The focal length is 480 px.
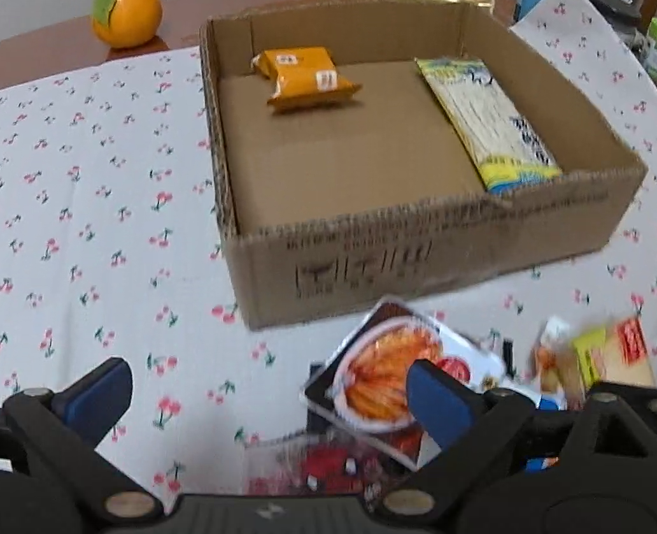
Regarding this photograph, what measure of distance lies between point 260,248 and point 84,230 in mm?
166

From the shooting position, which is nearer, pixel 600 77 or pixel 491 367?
pixel 491 367

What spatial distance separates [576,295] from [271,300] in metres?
0.195

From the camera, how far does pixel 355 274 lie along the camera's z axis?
232 mm

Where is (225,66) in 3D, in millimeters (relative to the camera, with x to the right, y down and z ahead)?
(-85, -171, 372)

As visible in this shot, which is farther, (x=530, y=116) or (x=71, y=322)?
(x=530, y=116)

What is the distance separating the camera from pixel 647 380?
20.9 centimetres

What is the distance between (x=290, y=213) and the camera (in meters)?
0.285

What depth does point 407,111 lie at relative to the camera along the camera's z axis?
359 mm

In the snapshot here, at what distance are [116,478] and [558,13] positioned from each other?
0.598m

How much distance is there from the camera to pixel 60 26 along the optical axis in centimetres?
50.1

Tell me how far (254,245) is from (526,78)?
279mm

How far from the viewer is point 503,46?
1.161ft

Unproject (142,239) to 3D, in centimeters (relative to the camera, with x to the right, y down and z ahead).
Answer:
(-11.9, -1.8, 28.9)

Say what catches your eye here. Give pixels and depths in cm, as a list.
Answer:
- yellow bread pack (612,349): 20.9 cm
- shallow cardboard box (435,263): 24.4 cm
- orange snack pack (304,76): 33.5 cm
- leaf (104,5): 39.8 cm
- long yellow-and-white noodle pack (488,120): 32.7 cm

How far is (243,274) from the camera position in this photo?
20.8 centimetres

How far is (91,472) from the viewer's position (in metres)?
0.064

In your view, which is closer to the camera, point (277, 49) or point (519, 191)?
point (519, 191)
